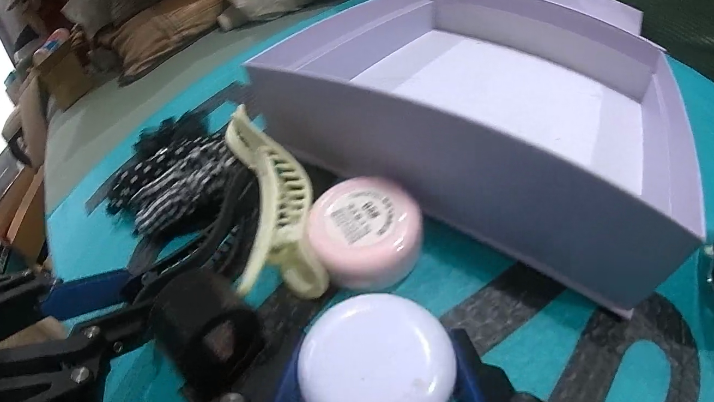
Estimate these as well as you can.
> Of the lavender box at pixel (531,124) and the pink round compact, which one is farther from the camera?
lavender box
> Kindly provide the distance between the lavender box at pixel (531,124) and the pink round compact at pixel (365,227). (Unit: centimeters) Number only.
13.7
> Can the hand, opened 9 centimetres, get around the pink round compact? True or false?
true
